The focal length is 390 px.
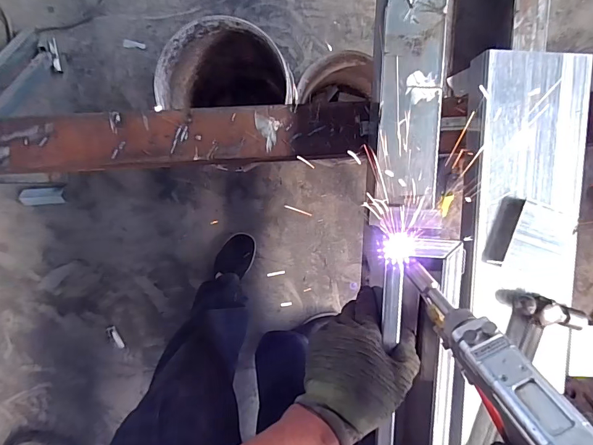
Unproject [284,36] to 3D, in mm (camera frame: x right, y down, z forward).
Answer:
(-35, -576, 1194)

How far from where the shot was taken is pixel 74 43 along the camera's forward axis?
47.60 inches

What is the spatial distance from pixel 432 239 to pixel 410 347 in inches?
4.68

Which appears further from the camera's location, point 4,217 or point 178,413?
point 4,217

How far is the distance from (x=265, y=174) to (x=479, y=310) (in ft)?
2.747

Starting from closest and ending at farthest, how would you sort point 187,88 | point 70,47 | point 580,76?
1. point 580,76
2. point 187,88
3. point 70,47

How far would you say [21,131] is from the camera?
58.9 centimetres

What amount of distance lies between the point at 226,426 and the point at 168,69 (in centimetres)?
75.1

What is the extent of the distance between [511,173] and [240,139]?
390mm

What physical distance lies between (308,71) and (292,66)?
0.237 meters

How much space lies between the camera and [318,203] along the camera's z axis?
1.230 metres

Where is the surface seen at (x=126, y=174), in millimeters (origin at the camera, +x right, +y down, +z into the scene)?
(-540, -154, 1252)

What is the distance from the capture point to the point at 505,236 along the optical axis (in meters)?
0.529

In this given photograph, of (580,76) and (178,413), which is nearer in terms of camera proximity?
(580,76)

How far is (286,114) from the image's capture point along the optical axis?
583 mm

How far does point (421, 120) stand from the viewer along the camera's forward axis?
19.11 inches

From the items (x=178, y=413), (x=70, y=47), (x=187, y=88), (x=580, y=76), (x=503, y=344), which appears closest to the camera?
(x=503, y=344)

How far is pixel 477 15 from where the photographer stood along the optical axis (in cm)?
112.1

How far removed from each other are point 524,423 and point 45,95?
1.413 meters

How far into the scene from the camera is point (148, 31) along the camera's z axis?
1.189m

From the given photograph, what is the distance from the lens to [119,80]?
1219 mm

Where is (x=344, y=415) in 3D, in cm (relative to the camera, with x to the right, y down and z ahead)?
(4.5, 18.1, 36.1)
